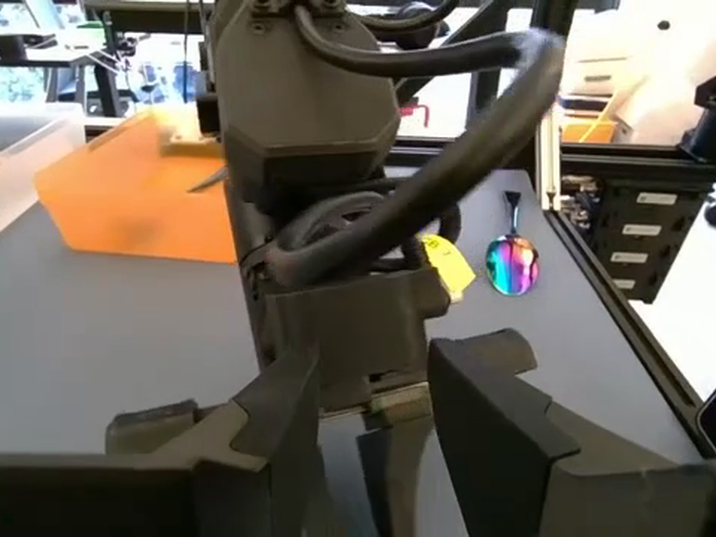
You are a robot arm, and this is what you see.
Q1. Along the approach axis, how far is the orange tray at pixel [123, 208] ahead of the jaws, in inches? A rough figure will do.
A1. Approximately 11 in

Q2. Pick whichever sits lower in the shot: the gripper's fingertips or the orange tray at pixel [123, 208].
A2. The gripper's fingertips

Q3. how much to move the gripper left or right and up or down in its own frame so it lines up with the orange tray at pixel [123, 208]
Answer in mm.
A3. 171 mm left, 25 mm down

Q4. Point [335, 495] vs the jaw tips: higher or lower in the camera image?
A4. Lower

